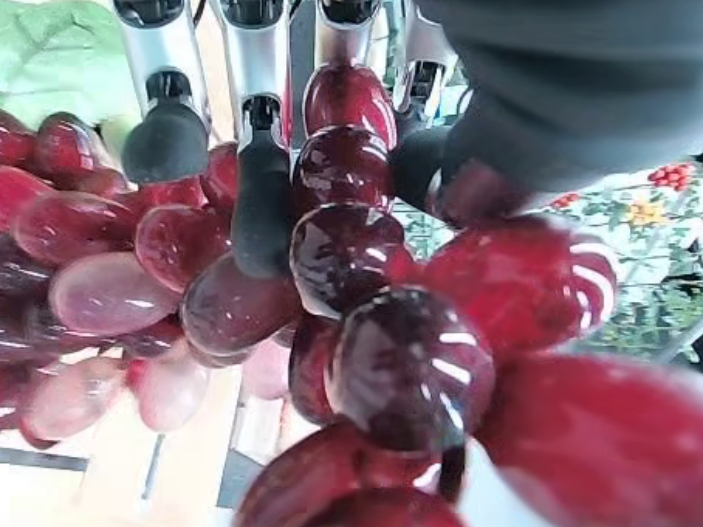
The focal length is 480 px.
Need the closer of the spot at pixel <22, 194> and the spot at pixel <237, 357> to the camera.
The spot at pixel <237, 357>

Need the closer of the spot at pixel <559, 453> and the spot at pixel <251, 298> to the camera.
The spot at pixel <559, 453>

Need the closer of the spot at pixel <70, 211> and the spot at pixel <539, 245> to the camera.
The spot at pixel <539, 245>

Checking: how far is the spot at pixel <45, 437> from my camera right now?
14.9 centimeters

Give an estimate of the distance between the spot at pixel <70, 211> and the spot at pixel <559, 453>.
12.4 centimeters

